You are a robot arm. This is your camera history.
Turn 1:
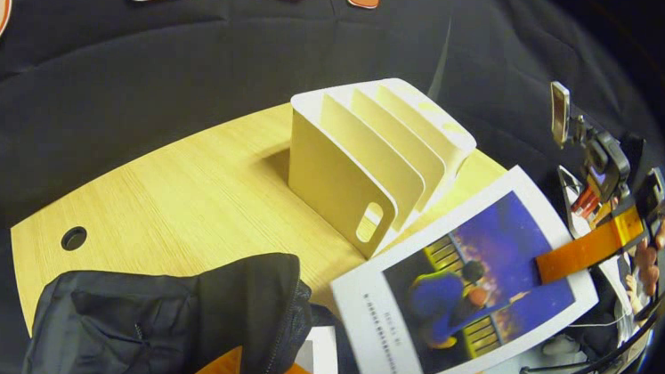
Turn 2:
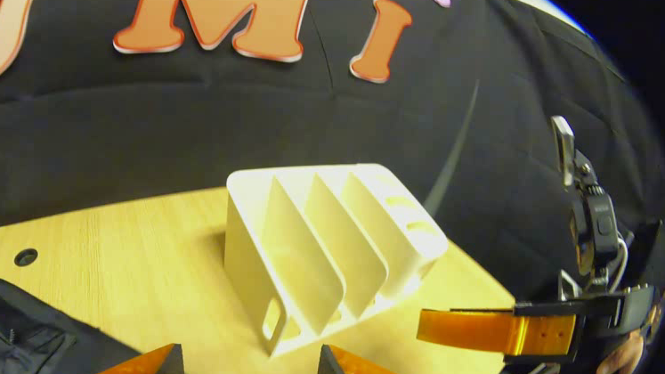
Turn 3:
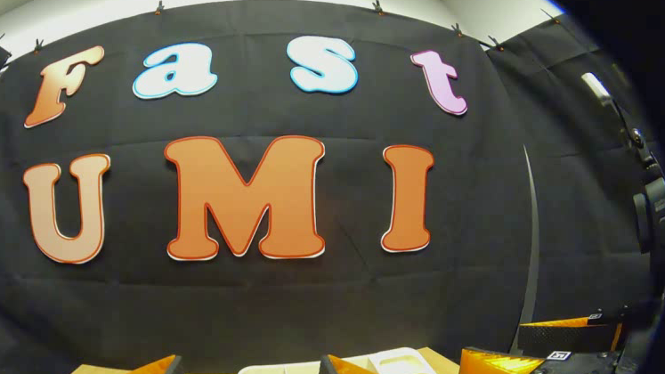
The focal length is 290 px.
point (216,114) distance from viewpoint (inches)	24.7
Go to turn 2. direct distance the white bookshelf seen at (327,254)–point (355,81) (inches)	21.9
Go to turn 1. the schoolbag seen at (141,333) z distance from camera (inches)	8.9
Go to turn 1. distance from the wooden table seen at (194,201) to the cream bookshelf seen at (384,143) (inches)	13.4
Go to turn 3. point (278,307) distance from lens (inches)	24.9
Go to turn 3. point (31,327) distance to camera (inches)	15.1
